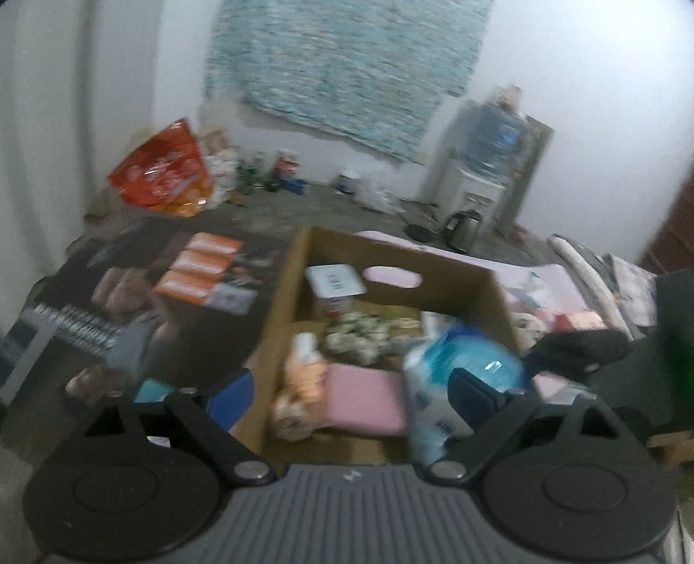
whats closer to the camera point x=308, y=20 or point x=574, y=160 point x=308, y=20
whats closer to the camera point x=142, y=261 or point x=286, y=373 point x=286, y=373
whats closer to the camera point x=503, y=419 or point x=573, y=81 point x=503, y=419
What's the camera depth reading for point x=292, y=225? approximately 1.5 m
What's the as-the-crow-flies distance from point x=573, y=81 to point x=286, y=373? approximately 2.2 m
